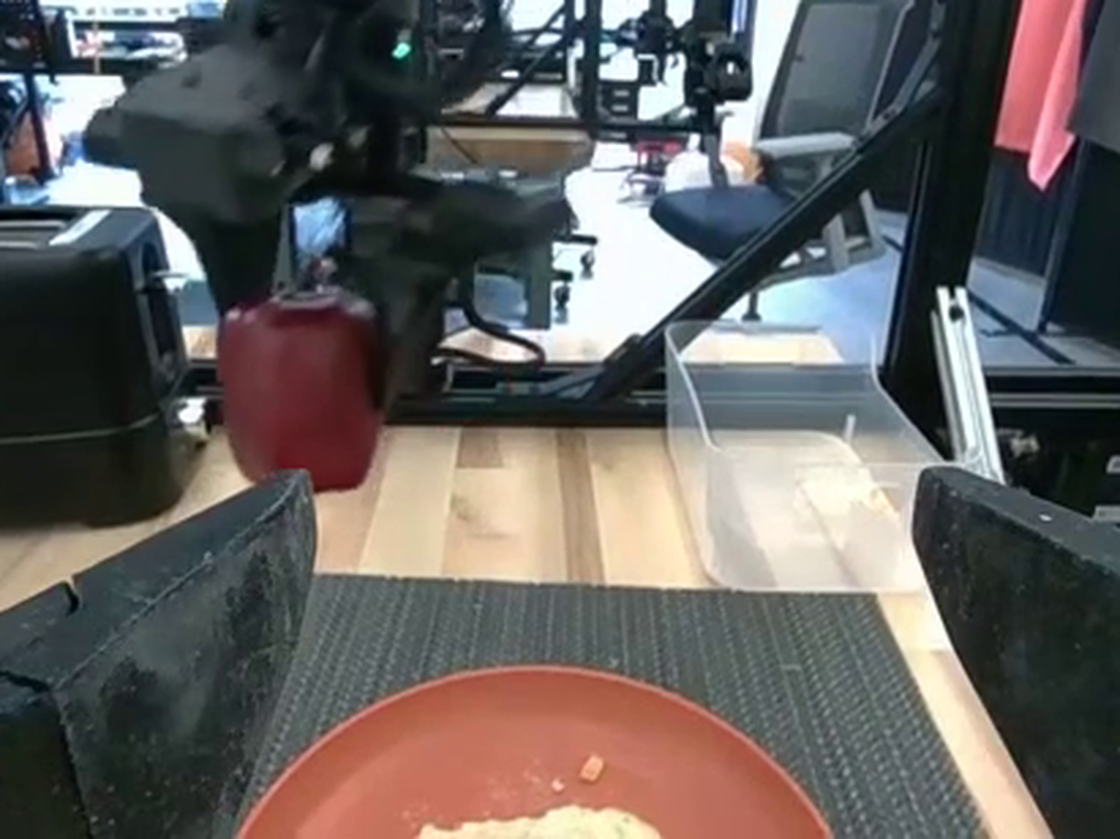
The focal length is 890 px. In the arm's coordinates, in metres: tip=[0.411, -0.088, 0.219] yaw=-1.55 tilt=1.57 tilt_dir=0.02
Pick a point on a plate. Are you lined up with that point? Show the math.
Plate: at (557, 772)
Going straight down, the gripper lands: below the picture
Offset right in the picture ≈ 0.002 m
Offset up in the picture ≈ 0.165 m
Picture right, in the arm's axes = (cos(yaw), sin(yaw)) = (cos(-1.55), sin(-1.55)) = (0.021, -1.000)
Picture up, in the arm's axes = (-sin(yaw), cos(yaw)) = (1.000, 0.021)
Move = offset right × picture right + offset up × picture up = 0.002 × (0.021, -1.000) + 0.165 × (1.000, 0.021) = (0.165, 0.001) m
Target = tip + move = (0.411, -0.088) + (0.165, 0.001) = (0.576, -0.087) m
Distance to move = √(0.165² + 0.001²) = 0.165 m
Lined up (within 0.02 m)? 0.165 ≥ 0.02, so no
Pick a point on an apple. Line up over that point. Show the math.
Apple: at (303, 390)
Going straight down, the gripper lands: below the picture
Offset right in the picture ≈ -0.097 m
Offset up in the picture ≈ 0.207 m
Picture right, in the arm's axes = (cos(yaw), sin(yaw)) = (cos(-1.55), sin(-1.55)) = (0.021, -1.000)
Picture up, in the arm's axes = (-sin(yaw), cos(yaw)) = (1.000, 0.021)
Move = offset right × picture right + offset up × picture up = -0.097 × (0.021, -1.000) + 0.207 × (1.000, 0.021) = (0.205, 0.101) m
Target = tip + move = (0.411, -0.088) + (0.205, 0.101) = (0.616, 0.013) m
Distance to move = √(0.205² + 0.101²) = 0.229 m
Lined up already (within 0.02 m)? 0.229 ≥ 0.02, so no
